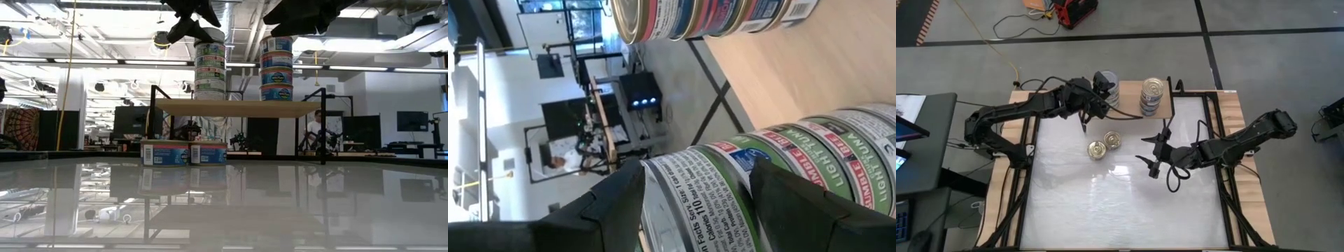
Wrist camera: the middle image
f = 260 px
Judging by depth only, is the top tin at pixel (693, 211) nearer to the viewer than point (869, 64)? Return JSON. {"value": true}
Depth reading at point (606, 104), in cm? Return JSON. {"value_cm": 359}
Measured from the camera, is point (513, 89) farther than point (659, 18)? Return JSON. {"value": true}
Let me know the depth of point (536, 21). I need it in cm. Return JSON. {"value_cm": 428}
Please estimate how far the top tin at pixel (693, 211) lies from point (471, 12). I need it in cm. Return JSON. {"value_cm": 500}
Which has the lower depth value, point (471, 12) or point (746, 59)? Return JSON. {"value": "point (746, 59)"}
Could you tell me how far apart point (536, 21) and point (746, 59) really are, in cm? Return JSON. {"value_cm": 489}
